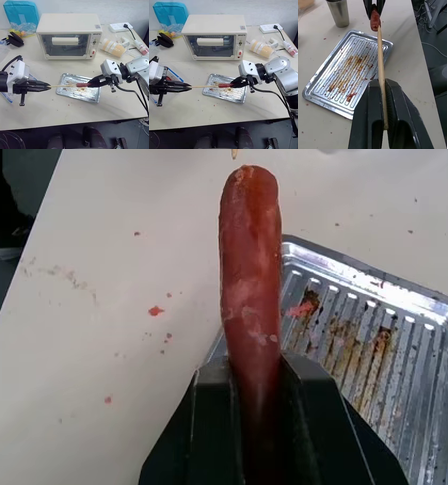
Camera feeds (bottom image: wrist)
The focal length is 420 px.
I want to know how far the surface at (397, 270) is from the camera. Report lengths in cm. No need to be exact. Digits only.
27

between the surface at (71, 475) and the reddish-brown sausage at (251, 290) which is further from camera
surface at (71, 475)

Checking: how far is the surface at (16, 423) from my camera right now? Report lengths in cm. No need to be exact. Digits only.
20

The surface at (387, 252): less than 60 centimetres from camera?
yes

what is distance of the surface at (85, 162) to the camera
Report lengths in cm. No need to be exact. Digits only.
29

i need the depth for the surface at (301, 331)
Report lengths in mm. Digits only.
239

